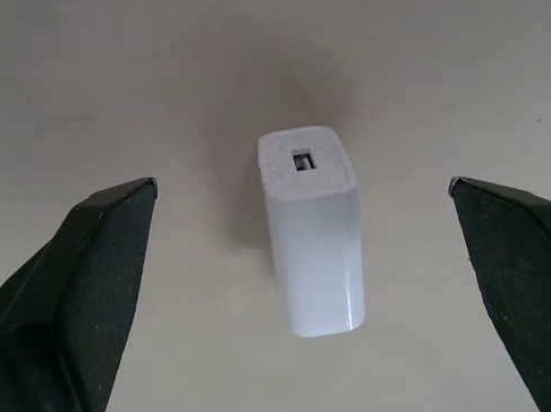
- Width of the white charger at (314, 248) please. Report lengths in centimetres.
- about 2.2 cm
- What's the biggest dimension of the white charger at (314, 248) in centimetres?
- about 5.7 cm
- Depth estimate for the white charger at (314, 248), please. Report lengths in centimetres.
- about 10.9 cm
